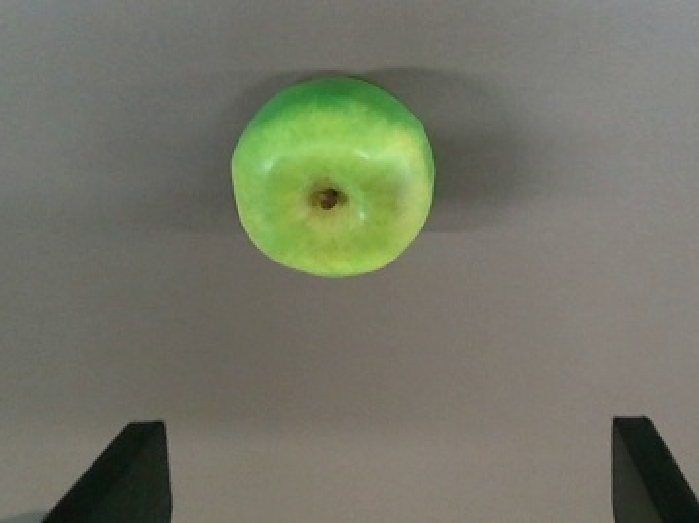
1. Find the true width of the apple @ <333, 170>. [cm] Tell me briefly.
The apple @ <333, 170>: about 7.8 cm.
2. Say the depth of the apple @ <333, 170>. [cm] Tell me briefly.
About 28.1 cm.
